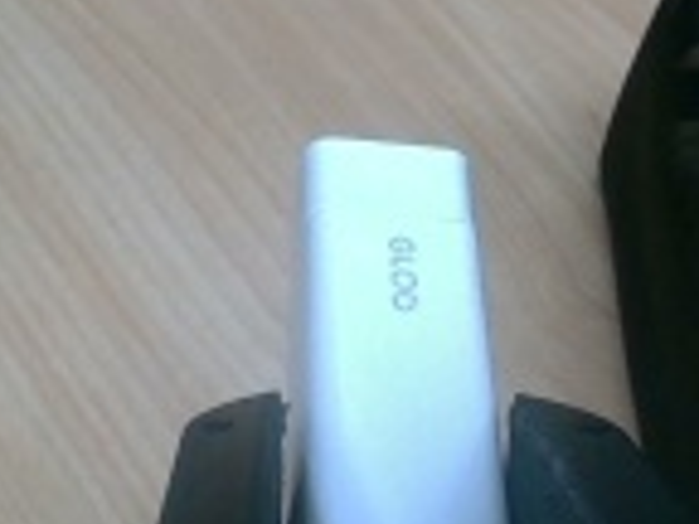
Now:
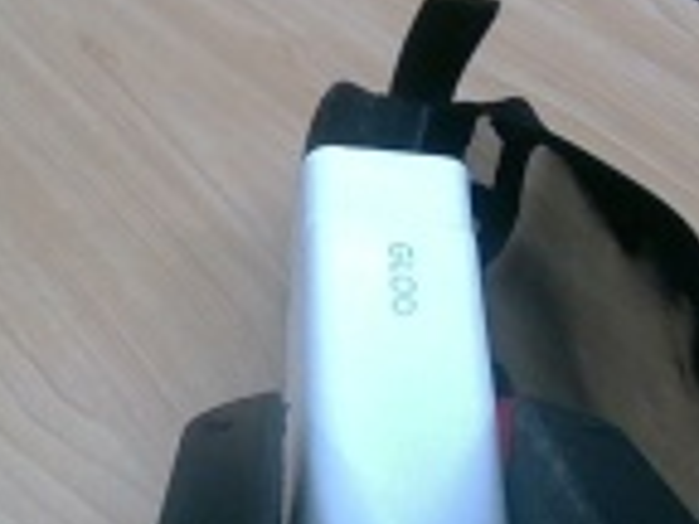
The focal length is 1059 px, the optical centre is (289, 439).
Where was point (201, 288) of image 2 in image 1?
[488, 180]
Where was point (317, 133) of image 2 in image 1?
[677, 4]
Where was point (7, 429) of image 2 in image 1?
[283, 315]
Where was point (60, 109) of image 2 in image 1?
out of view
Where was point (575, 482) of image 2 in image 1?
on the gripper
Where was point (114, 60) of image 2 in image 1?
out of view
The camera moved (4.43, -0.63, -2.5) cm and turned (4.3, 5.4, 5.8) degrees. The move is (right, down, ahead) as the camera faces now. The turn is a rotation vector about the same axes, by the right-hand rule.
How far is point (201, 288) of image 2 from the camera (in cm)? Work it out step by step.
In image 1: (488, 180)
Lens distortion: small
Without the rotation = (488, 180) rotated by (-4.3, -5.4, -5.8) degrees = (362, 252)
Shift in x = 362 - 201 = 161 px
Pixels from centre = 362 - 289 = 73 px
Depth = (focal length * move right - pixels from centre * move ahead) / shift = (1059 * 4.43 - 73 * (-2.5)) / 161 = (4691.37 - (-182.5)) / 161 = 4873.87 / 161 = 30.3 cm
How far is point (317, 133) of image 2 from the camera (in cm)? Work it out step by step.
In image 1: (677, 4)
Lens distortion: small
Without the rotation = (677, 4) rotated by (-4.3, -5.4, -5.8) degrees = (519, 75)
Shift in x = 519 - 317 = 202 px
Pixels from centre = 519 - 289 = 230 px
Depth = (focal length * move right - pixels from centre * move ahead) / shift = (1059 * 4.43 - 230 * (-2.5)) / 202 = (4691.37 - (-575)) / 202 = 5266.37 / 202 = 26.1 cm
